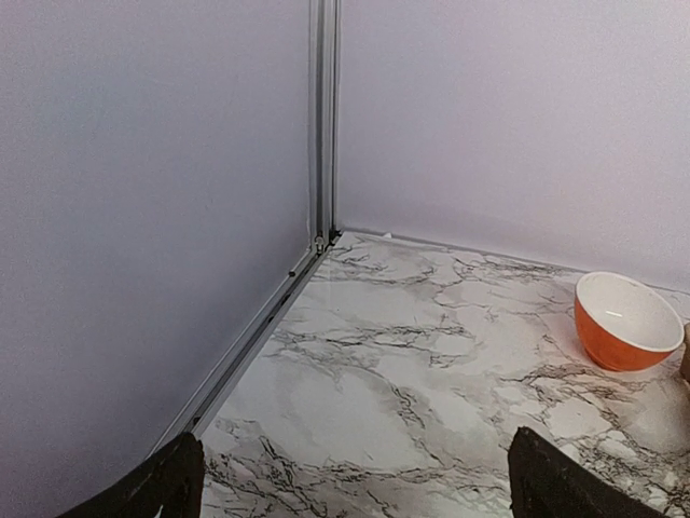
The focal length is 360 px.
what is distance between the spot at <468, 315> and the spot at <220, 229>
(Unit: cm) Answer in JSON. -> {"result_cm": 24.6}
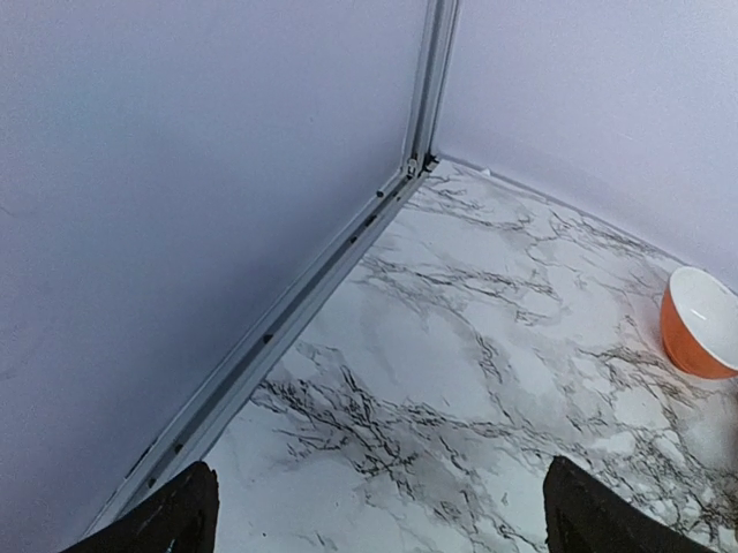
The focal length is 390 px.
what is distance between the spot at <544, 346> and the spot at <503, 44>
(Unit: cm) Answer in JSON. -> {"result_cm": 34.0}
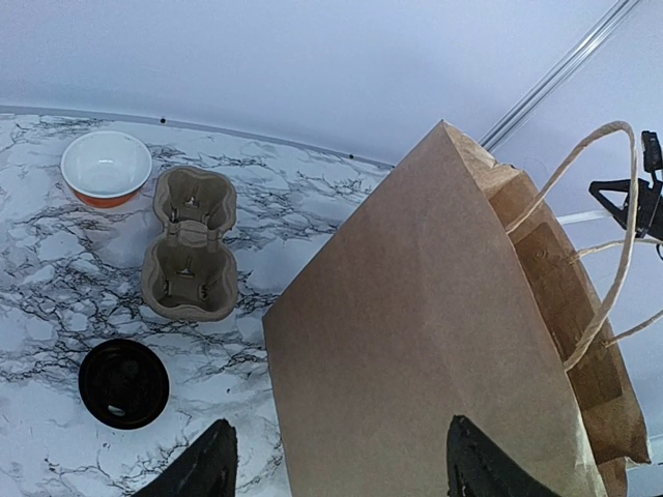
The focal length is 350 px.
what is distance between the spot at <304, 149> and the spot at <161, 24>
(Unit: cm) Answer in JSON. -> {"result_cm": 35.8}
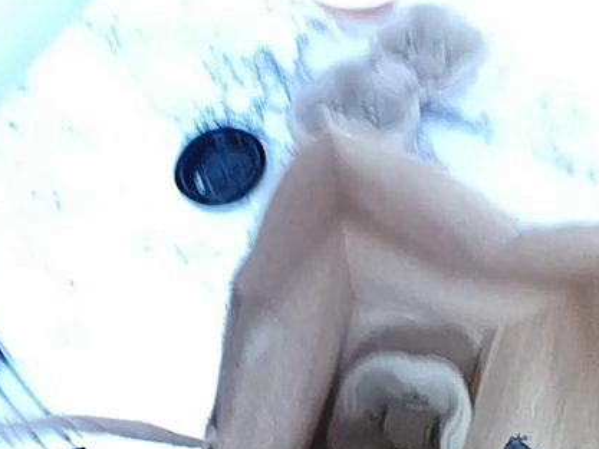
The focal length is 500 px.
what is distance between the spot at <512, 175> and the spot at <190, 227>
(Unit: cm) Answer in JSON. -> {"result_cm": 31.3}
